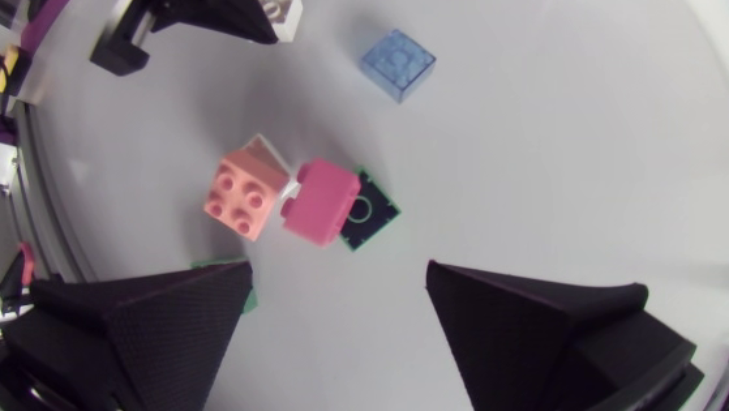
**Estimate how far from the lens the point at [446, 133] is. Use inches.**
7 inches

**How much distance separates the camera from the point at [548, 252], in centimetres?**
16 centimetres

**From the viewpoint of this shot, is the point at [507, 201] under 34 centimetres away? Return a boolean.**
true

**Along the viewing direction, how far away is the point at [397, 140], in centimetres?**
17 centimetres

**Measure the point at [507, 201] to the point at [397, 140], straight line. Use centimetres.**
8 centimetres

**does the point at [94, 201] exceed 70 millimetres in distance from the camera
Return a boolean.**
true

